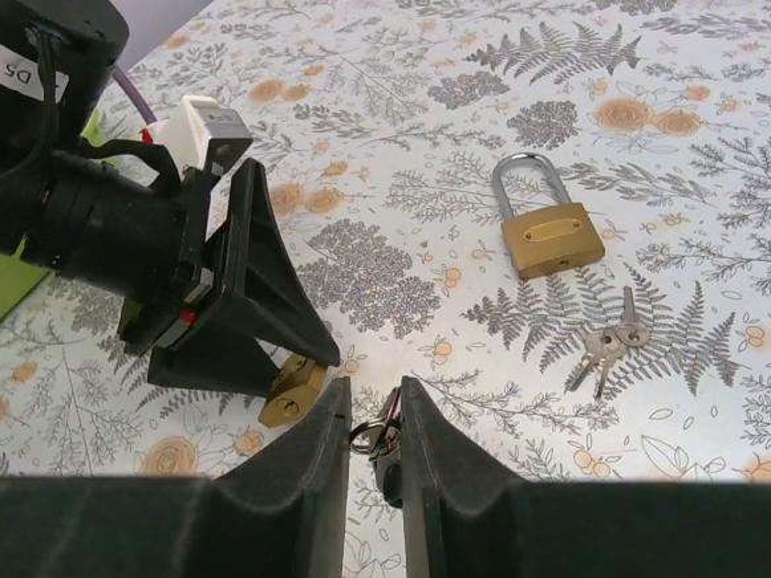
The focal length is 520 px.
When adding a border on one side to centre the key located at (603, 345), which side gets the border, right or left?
Right.
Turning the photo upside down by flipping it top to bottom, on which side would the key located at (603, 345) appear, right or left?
Right.
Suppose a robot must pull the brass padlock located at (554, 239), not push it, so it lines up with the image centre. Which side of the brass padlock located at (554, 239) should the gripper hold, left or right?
Left.
